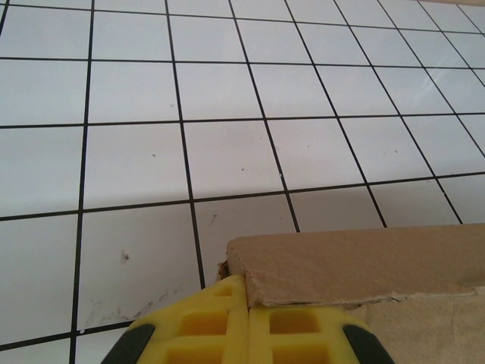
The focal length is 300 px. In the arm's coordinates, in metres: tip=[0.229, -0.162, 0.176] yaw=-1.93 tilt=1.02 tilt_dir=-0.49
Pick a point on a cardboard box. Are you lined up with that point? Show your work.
Cardboard box: at (411, 280)
Where the gripper would land if lowered straight down: (245, 292)
Offset right in the picture ≈ 0.047 m
Offset up in the picture ≈ 0.002 m
Picture right, in the arm's axes = (cos(yaw), sin(yaw)) = (cos(-1.93), sin(-1.93)) = (-0.352, -0.936)
Picture up, in the arm's axes = (-sin(yaw), cos(yaw)) = (0.936, -0.352)
Move = offset right × picture right + offset up × picture up = 0.047 × (-0.352, -0.936) + 0.002 × (0.936, -0.352) = (-0.015, -0.045) m
Goal = tip + move = (0.229, -0.162) + (-0.015, -0.045) = (0.214, -0.207) m
Distance to move = √((-0.015)² + (-0.045)²) = 0.047 m
Lined up (within 0.02 m)? 0.047 ≥ 0.02, so no
